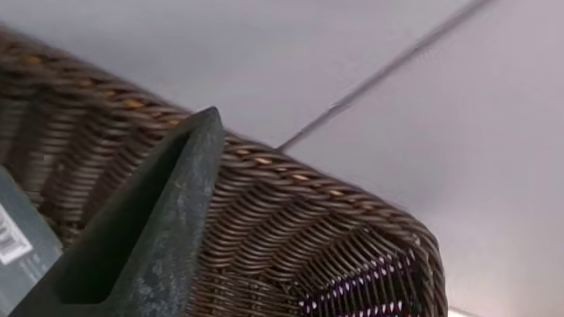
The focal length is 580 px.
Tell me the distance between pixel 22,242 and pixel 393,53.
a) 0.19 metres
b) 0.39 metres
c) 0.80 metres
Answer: a
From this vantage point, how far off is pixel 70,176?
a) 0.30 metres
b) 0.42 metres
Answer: a
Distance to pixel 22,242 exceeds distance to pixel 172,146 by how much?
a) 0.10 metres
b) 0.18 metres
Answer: b
